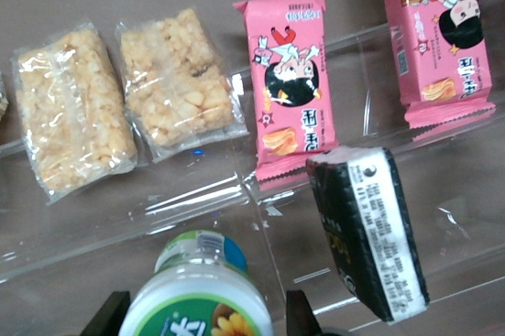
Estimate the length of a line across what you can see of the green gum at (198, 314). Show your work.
Physical span ~ 4.8 cm
Edges: (126, 314), (268, 314)
Span in the image = 268 - 126 = 142 px
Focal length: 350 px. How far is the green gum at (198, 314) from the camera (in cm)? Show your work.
Depth = focal length * physical span / span in the image = 350 * 4.8 / 142 = 11.8 cm
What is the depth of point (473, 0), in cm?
21.9
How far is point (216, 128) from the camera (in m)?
0.228
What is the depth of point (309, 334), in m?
0.109
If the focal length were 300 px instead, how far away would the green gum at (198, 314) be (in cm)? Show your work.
Depth = focal length * physical span / span in the image = 300 * 4.8 / 142 = 10.1 cm
